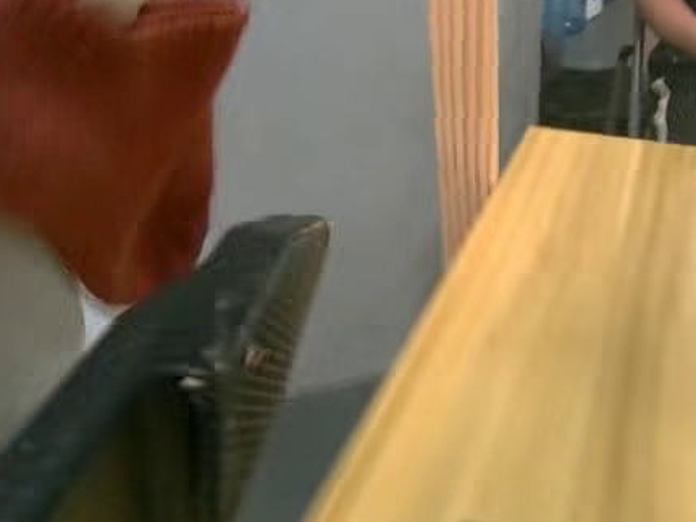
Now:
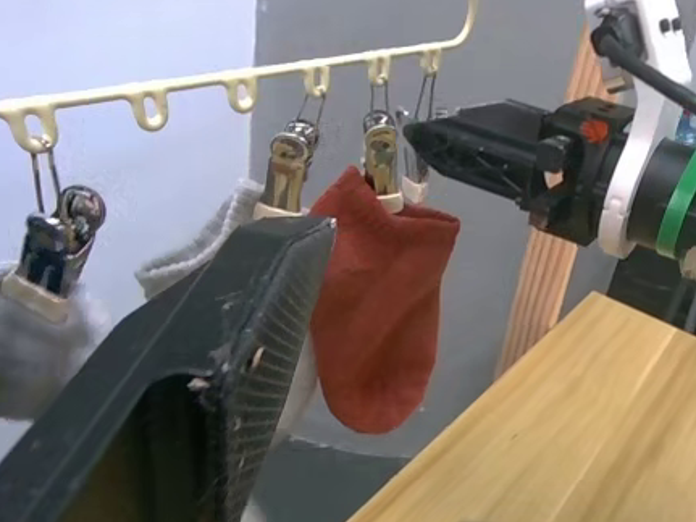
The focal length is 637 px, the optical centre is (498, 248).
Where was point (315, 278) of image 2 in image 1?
on the gripper
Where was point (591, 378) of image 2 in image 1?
[563, 233]
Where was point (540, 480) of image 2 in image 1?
[544, 384]
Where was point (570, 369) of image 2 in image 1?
[534, 229]
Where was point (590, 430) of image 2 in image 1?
[584, 297]
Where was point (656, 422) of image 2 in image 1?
[660, 260]
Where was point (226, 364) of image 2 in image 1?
on the gripper
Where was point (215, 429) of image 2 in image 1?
on the gripper
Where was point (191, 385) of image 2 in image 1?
on the gripper
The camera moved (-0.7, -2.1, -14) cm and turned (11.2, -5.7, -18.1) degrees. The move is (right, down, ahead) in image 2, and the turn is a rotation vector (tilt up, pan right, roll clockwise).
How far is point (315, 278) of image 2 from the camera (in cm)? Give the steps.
Match in image 1: it moves with the camera, so can't triangulate
Estimated depth ≈ 9.3 cm
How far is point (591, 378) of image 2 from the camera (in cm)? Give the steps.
Match in image 1: (563, 233)
Lens distortion: small
Corrected for the turn = (563, 233) rotated by (-11.2, 5.7, 18.1) degrees = (610, 389)
Shift in x = 610 - 591 = 19 px
Pixels from centre = 610 - 498 = 112 px
Depth = (focal length · move right - pixels from centre · move ahead) / shift = (637 · (-0.7) - 112 · (-14)) / 19 = (-445.9 - (-1568)) / 19 = 1122.1 / 19 = 59.1 cm
